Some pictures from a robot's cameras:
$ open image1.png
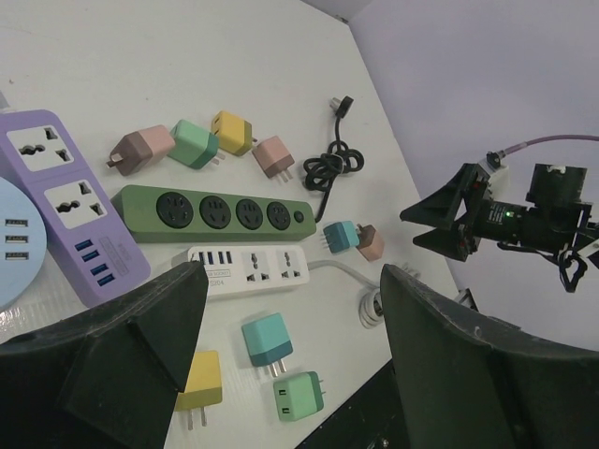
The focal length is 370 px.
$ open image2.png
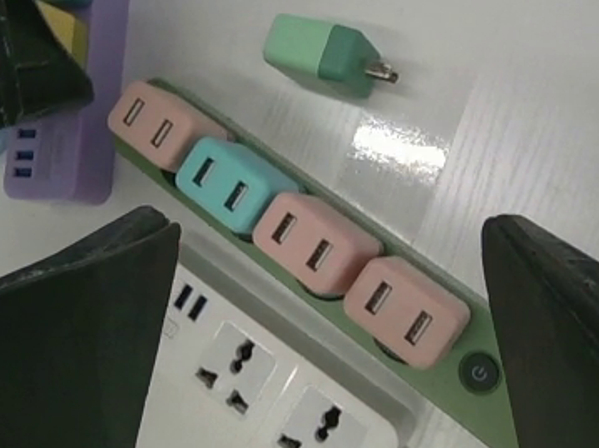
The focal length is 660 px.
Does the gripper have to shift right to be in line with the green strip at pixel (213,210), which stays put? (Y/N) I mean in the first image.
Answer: N
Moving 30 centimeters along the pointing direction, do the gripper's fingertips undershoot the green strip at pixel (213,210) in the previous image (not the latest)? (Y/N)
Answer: N
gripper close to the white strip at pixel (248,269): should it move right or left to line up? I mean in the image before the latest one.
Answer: left
